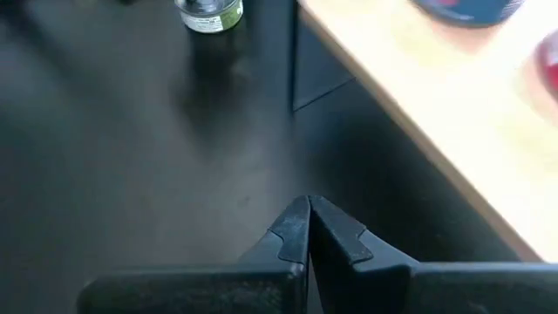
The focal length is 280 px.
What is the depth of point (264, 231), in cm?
27.5
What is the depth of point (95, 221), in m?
0.280
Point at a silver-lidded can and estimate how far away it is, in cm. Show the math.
Position in the image: (210, 16)
Edges: (181, 16), (241, 16)
Size in the image = 241 − 181 = 60 px
Actual size ≈ 7.8 cm
Distance from the camera = focal length × actual size / size in the image = 280 × 7.8 / 60 = 36.4 cm
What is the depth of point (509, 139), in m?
0.146
